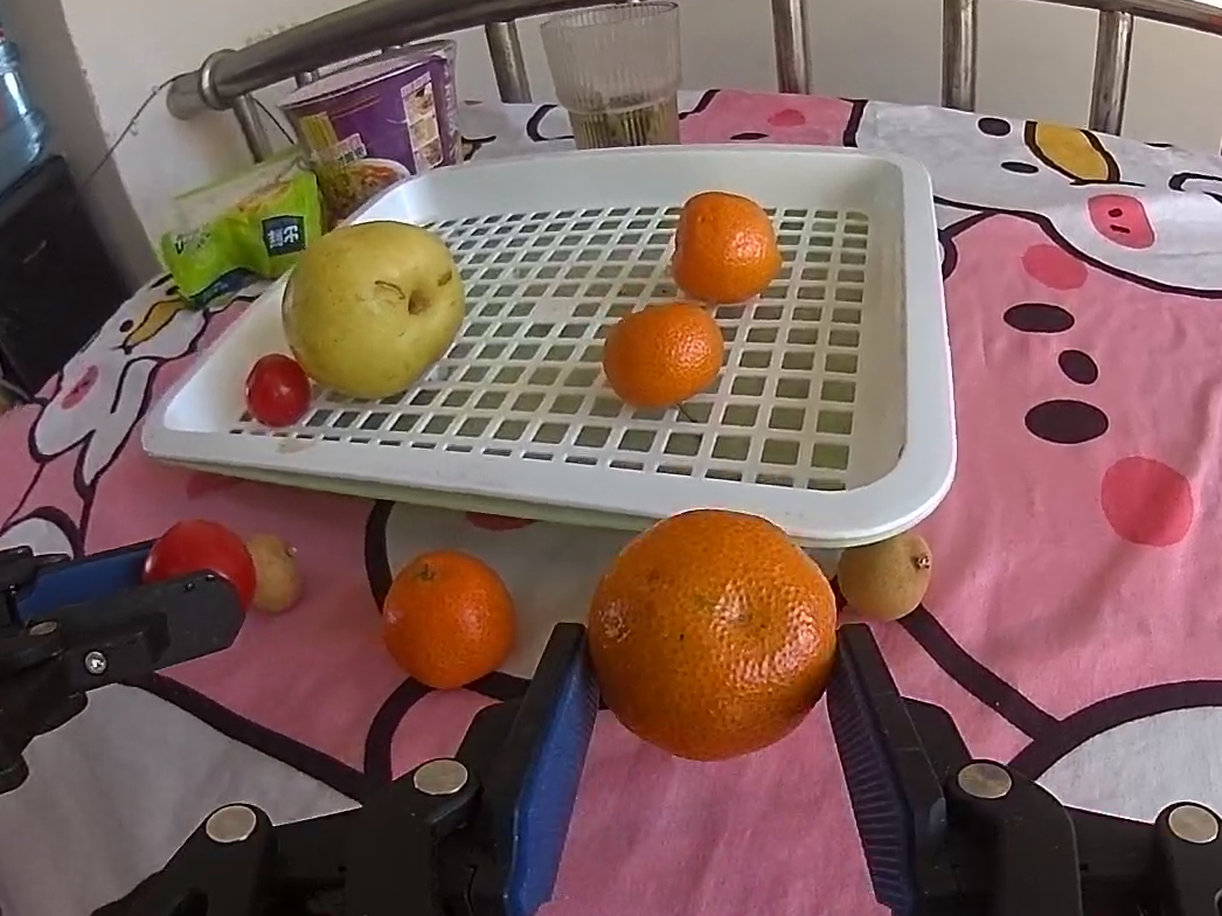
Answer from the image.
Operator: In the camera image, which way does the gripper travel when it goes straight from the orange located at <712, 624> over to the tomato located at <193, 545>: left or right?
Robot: left
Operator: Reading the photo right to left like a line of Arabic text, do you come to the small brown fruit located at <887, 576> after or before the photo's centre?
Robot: before
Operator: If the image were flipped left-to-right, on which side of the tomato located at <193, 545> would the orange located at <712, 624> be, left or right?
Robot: left
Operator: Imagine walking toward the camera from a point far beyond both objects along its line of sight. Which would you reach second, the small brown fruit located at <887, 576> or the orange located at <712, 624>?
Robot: the orange
